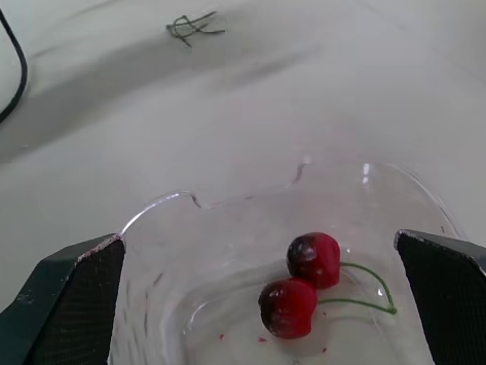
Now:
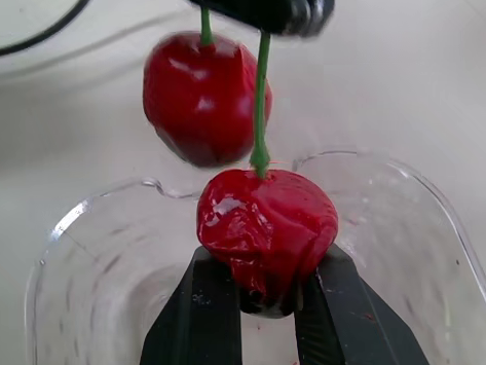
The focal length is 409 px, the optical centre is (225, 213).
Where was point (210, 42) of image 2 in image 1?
moved
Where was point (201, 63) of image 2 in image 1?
moved
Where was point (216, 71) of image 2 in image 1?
moved
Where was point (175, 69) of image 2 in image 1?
moved
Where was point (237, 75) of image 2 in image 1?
moved
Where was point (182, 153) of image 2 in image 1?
moved
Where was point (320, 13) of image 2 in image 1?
moved
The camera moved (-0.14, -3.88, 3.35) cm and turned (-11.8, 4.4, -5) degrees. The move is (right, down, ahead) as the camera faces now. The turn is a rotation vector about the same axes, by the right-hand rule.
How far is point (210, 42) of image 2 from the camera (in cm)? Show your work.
Match in image 1: it moved, so can't triangulate
Depth ~ 9.1 cm
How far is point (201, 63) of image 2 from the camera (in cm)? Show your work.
Match in image 1: it moved, so can't triangulate
Depth ~ 8.7 cm
